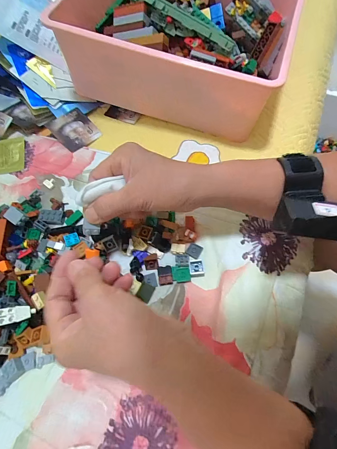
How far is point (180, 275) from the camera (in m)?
0.291
